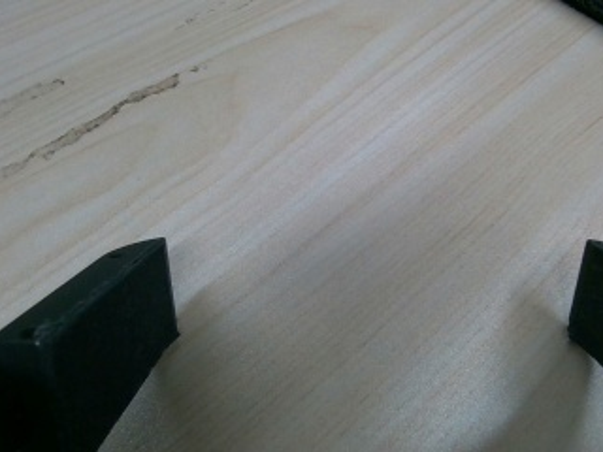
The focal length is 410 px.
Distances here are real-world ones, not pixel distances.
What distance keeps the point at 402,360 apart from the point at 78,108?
12.6 centimetres

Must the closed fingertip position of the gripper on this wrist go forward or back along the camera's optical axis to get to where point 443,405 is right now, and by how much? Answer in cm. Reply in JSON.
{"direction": "back", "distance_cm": 2.3}

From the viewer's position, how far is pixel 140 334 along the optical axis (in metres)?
0.08

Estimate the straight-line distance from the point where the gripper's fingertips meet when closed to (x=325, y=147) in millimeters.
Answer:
35

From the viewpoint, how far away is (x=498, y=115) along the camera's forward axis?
0.12 meters

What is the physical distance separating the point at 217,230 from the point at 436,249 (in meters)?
0.06

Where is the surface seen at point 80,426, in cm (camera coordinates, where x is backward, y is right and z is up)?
(-6.1, -3.2, -2.9)

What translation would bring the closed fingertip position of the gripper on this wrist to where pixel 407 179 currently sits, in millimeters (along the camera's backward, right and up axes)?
(-4, 12, 21)

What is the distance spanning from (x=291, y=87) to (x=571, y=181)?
9.1 centimetres

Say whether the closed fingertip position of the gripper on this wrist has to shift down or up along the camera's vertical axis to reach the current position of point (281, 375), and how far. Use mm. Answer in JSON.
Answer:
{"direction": "down", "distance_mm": 27}

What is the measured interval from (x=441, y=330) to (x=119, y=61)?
136 millimetres

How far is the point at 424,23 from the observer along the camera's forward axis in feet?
0.48

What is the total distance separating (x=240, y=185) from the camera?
0.12 metres

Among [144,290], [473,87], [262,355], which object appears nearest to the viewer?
[144,290]

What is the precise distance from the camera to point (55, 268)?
0.11 m

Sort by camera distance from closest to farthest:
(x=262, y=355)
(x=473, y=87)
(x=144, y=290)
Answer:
(x=144, y=290)
(x=262, y=355)
(x=473, y=87)

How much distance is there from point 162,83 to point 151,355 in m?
0.10

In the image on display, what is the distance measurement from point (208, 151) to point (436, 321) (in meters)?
0.08

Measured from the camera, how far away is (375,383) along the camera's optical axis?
0.09 m

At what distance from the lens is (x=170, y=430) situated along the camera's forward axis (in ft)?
0.30

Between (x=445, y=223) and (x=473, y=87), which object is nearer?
(x=445, y=223)

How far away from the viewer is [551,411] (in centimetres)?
8.7

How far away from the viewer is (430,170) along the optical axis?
117 millimetres

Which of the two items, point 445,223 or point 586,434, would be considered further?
point 445,223

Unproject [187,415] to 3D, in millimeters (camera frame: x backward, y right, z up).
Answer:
(-94, -25, -43)

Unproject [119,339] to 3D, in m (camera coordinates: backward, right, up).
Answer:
(-0.071, -0.030, -0.019)

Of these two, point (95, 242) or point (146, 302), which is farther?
point (95, 242)
